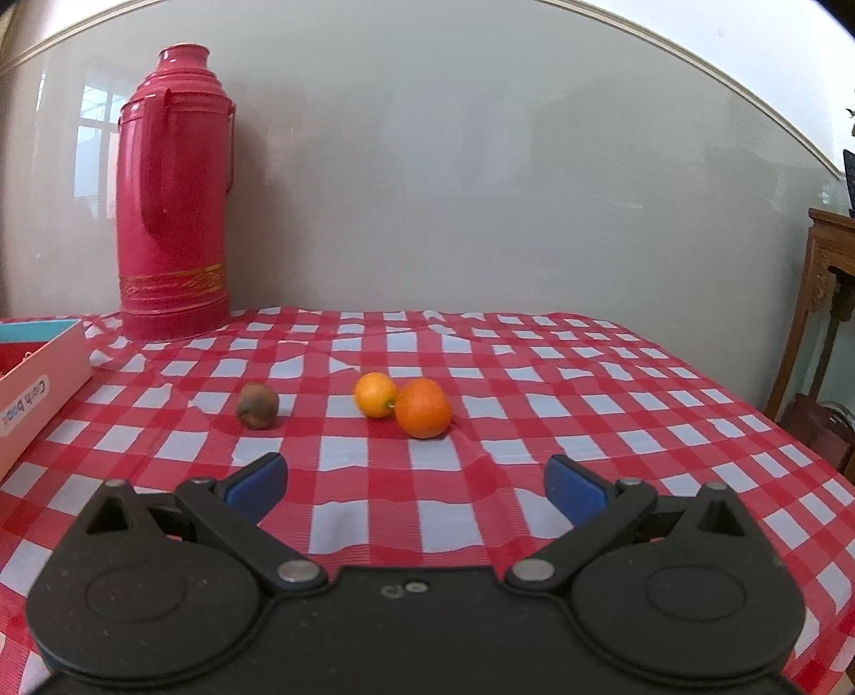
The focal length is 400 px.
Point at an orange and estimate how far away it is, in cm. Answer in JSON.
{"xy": [422, 409], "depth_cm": 24.6}
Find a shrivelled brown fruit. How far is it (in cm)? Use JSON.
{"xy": [256, 401], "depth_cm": 24.2}
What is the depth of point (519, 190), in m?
0.517
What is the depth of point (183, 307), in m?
0.384
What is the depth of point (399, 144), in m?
0.477
